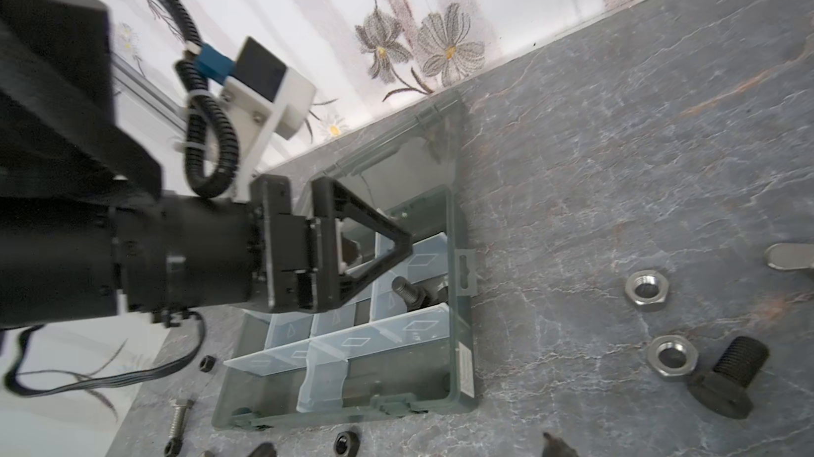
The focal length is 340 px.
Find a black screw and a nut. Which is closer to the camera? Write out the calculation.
Black screw: pixel (719, 388), depth ~ 17.5 cm
Nut: pixel (646, 287), depth ~ 23.5 cm
Comparison: 17.5 < 23.5
Closer: black screw
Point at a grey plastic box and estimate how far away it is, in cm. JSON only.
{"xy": [364, 361], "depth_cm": 34.6}
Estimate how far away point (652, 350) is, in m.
0.209
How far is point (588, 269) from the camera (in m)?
0.265
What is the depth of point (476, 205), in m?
0.363
